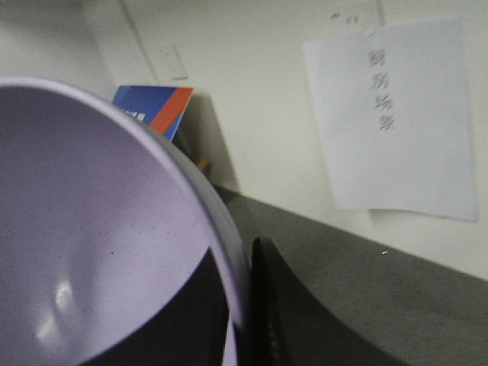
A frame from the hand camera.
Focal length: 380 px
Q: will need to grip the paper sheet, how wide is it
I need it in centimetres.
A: 24.6 centimetres.
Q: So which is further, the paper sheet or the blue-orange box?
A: The blue-orange box.
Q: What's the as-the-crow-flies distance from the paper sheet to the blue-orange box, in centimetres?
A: 66.9 centimetres.
